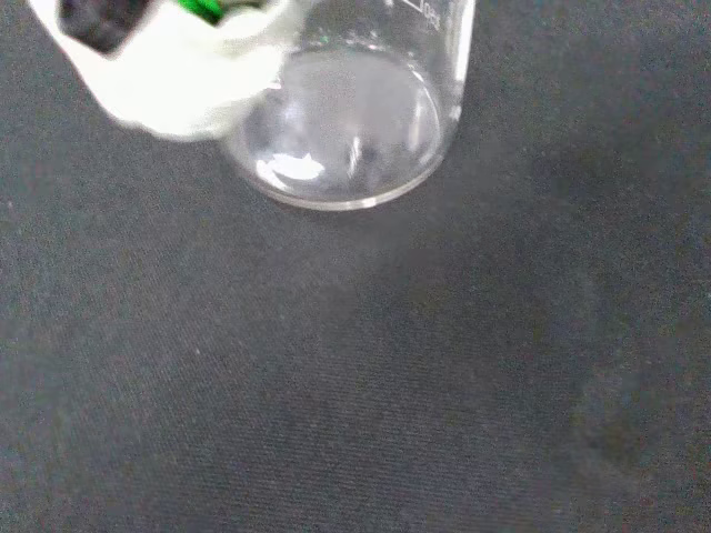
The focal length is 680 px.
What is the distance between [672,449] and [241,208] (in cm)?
11.0

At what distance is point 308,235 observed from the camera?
16.6cm

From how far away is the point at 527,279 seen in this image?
158 mm

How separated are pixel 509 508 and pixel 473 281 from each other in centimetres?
5.1

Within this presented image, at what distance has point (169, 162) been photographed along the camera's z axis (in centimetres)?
17.9

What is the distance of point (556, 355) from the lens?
0.483 feet

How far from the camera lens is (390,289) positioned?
15.7 centimetres

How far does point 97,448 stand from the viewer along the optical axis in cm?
13.5

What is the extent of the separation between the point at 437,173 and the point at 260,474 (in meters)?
0.09

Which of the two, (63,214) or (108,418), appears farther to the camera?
(63,214)

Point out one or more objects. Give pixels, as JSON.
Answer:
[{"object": "beaker", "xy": [343, 122]}]

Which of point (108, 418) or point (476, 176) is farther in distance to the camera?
point (476, 176)

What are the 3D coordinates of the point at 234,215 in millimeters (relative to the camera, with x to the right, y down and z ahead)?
(-31, -13, 169)

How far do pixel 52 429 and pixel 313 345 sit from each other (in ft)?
0.18

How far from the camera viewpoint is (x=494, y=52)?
8.01 inches

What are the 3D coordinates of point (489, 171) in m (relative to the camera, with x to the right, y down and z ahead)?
(0.034, -0.025, 0.177)

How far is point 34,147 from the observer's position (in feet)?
0.59
